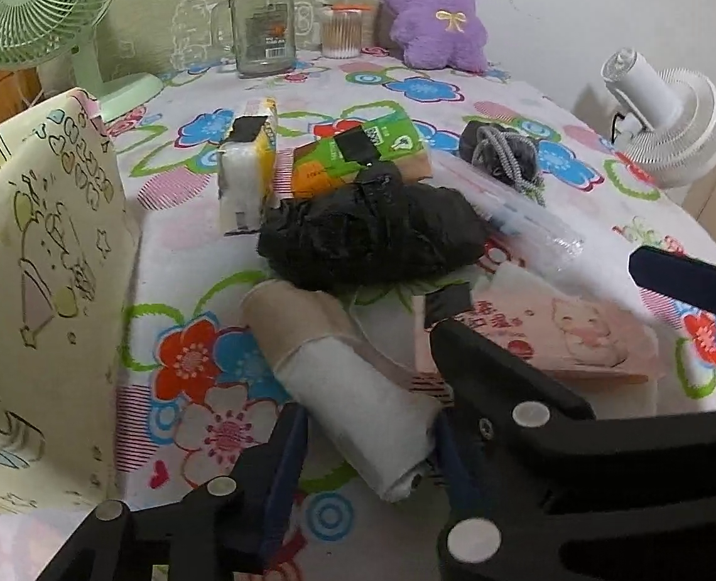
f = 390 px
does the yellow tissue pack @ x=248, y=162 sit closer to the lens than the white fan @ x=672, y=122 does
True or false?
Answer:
True.
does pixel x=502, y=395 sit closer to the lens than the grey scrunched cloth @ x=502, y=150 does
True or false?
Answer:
True.
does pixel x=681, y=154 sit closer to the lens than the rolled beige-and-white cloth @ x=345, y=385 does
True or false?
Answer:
False.
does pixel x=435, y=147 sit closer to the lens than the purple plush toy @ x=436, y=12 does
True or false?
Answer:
True.
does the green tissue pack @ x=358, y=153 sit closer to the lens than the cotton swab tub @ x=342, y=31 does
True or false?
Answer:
True.
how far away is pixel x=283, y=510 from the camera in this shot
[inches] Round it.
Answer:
Roughly 3 in.
